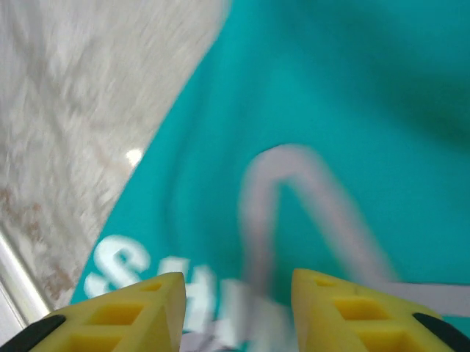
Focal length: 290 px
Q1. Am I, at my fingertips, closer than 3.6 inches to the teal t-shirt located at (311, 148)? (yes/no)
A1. yes

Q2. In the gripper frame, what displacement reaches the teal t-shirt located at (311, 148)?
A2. 1.3 inches right; 1.1 inches up; 2.1 inches forward

